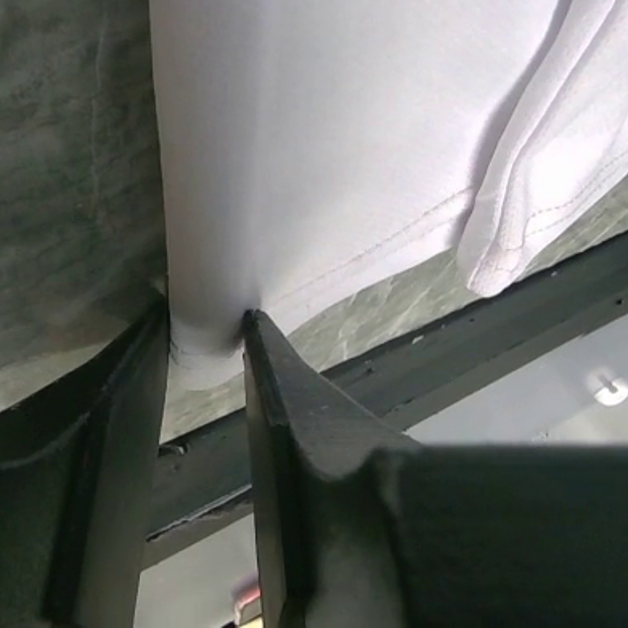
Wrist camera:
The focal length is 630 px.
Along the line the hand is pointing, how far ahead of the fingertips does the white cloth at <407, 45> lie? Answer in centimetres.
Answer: About 2.8 centimetres
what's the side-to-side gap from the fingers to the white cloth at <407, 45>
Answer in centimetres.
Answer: Right 4.1 centimetres
